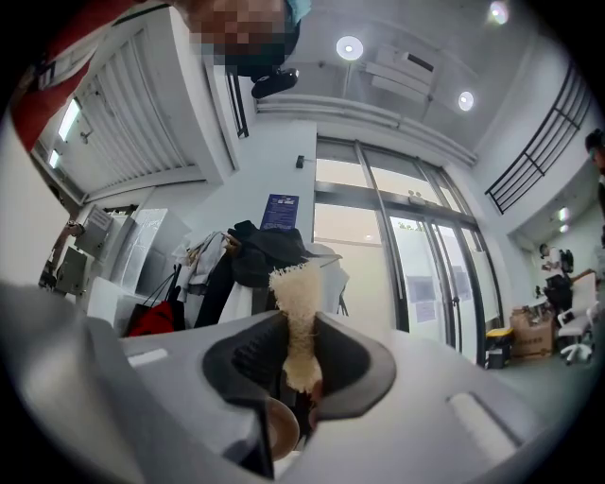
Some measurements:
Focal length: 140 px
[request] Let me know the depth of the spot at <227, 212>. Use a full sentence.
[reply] The depth at the spot at <227, 212> is 1.28 metres.
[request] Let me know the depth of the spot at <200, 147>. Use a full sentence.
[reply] The depth at the spot at <200, 147> is 1.06 metres.
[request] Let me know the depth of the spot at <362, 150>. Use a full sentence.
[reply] The depth at the spot at <362, 150> is 2.61 metres.
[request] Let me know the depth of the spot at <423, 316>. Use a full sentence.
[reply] The depth at the spot at <423, 316> is 1.21 metres.
